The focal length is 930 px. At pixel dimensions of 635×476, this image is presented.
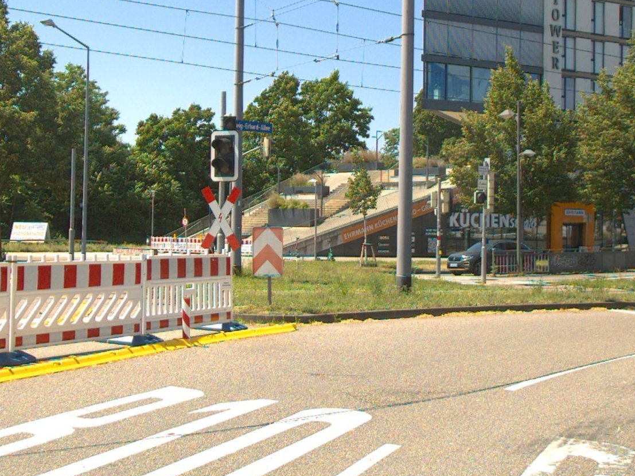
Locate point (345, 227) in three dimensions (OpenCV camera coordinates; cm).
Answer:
(189, -66, 6324)

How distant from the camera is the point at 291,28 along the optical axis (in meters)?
26.2

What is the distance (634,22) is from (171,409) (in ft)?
237

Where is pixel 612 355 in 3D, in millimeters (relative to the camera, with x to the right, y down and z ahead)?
(3895, 1484, 12514)

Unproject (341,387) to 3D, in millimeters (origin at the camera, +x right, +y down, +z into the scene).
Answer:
(235, 1399, 9178)

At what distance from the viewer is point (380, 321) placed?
50.6 ft

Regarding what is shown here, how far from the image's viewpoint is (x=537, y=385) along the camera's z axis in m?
9.84

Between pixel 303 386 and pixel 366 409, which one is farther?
pixel 303 386

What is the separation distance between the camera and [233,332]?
40.5 feet

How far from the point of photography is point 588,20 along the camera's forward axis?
233 feet

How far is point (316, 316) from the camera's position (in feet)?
48.9

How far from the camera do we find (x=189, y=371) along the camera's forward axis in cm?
960

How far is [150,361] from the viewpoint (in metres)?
10.2

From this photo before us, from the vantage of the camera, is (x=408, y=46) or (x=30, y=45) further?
(x=30, y=45)

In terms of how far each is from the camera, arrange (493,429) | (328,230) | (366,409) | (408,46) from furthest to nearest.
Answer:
1. (328,230)
2. (408,46)
3. (366,409)
4. (493,429)

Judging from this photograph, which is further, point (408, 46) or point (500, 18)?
point (500, 18)

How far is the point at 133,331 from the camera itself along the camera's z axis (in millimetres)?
11360

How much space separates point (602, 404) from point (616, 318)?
379 inches

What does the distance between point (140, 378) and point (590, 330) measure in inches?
359

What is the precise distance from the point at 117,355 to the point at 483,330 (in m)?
6.60

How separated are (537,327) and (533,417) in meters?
7.66

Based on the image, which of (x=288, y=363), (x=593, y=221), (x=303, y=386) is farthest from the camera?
(x=593, y=221)

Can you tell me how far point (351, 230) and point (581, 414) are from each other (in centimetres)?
5377
